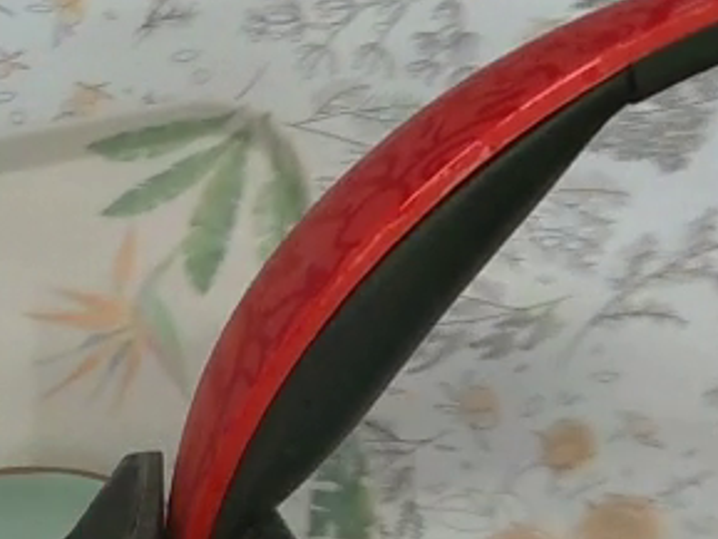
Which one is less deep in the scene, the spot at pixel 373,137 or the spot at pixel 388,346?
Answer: the spot at pixel 388,346
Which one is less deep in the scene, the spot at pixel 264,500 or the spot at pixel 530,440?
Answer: the spot at pixel 264,500
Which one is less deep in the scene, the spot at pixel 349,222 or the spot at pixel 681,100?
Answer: the spot at pixel 349,222
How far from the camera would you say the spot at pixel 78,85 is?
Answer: 40.7 cm
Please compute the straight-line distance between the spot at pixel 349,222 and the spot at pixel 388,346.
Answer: 1.5 cm
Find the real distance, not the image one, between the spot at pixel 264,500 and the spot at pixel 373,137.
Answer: 30.8 cm
